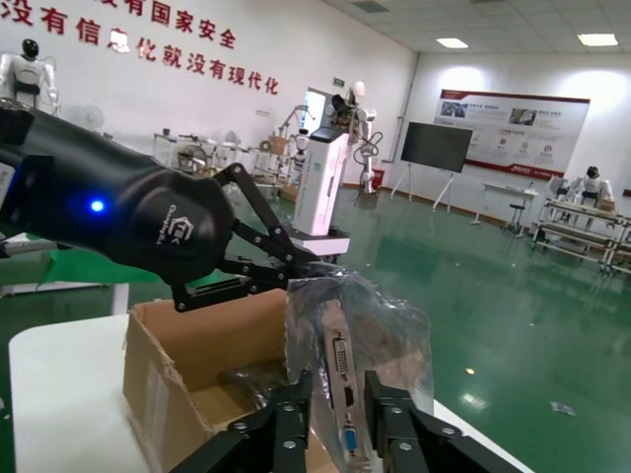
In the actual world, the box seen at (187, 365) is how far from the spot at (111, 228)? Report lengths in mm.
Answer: 396 millimeters.
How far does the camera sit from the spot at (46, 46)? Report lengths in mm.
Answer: 4950 millimeters.
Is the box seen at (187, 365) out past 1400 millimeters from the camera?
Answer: No.
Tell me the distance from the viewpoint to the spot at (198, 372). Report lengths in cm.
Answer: 58.8 centimeters.
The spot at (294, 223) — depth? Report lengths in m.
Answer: 3.549 meters.
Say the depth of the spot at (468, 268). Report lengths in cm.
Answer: 424.9 centimeters.
